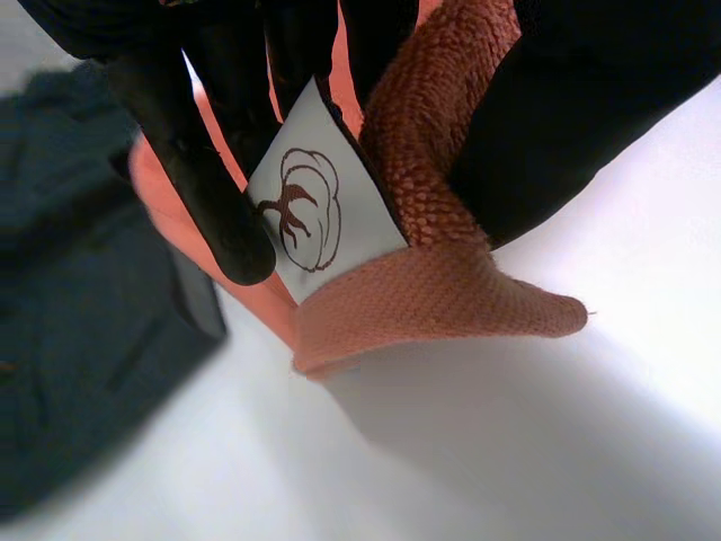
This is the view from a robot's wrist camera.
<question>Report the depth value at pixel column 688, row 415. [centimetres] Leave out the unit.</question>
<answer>20.8</answer>
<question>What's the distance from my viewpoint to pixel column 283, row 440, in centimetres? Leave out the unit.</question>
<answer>24.3</answer>
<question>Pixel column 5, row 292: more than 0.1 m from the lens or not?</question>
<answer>yes</answer>
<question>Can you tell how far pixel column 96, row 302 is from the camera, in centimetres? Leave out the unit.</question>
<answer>30.2</answer>
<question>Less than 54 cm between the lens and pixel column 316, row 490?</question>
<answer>yes</answer>
